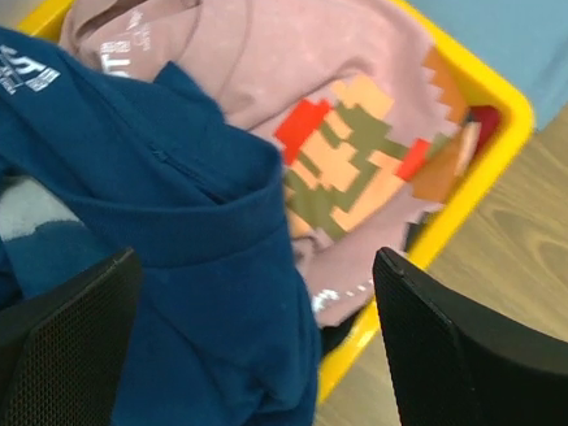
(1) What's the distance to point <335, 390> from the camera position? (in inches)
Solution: roughly 12.0 inches
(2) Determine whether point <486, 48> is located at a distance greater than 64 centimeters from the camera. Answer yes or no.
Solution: no
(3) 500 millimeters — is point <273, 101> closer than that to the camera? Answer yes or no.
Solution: yes
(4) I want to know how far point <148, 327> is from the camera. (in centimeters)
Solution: roughly 19.0 centimeters
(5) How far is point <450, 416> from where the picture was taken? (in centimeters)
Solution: roughly 8.8 centimeters
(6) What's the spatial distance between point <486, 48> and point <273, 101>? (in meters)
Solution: roughly 0.183 meters
